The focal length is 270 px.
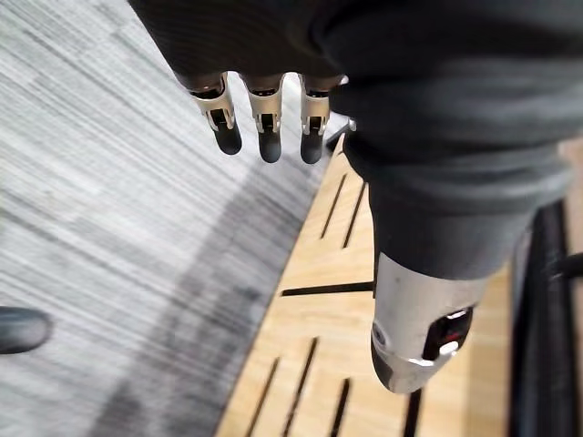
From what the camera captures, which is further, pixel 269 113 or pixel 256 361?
pixel 256 361

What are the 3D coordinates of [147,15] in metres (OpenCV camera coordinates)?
(-0.036, -0.050, 0.066)

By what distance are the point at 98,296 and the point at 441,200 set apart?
2.158 ft

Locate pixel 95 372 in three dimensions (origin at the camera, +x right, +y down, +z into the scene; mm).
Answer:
(-391, 280, 528)

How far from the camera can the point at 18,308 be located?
0.475m

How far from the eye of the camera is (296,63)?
0.260ft

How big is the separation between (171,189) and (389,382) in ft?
2.133

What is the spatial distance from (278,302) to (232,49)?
64.8 centimetres

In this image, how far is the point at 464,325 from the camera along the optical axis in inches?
3.51

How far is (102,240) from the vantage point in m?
0.562

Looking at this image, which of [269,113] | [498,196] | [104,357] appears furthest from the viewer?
[104,357]

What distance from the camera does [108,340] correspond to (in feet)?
1.782

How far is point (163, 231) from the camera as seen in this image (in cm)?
62.6

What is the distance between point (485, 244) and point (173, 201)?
0.678m

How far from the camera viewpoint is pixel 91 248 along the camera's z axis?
548mm

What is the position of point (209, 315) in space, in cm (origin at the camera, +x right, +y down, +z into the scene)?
(-21.3, 21.1, 65.7)

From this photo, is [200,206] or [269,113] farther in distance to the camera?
[200,206]

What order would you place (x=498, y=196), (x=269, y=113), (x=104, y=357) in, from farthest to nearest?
(x=104, y=357) → (x=269, y=113) → (x=498, y=196)

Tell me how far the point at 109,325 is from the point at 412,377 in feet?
2.030

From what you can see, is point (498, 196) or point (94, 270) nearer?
point (498, 196)

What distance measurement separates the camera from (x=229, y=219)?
71.4 centimetres

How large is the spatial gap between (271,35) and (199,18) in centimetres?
1.7

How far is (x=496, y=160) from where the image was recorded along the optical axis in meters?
0.055
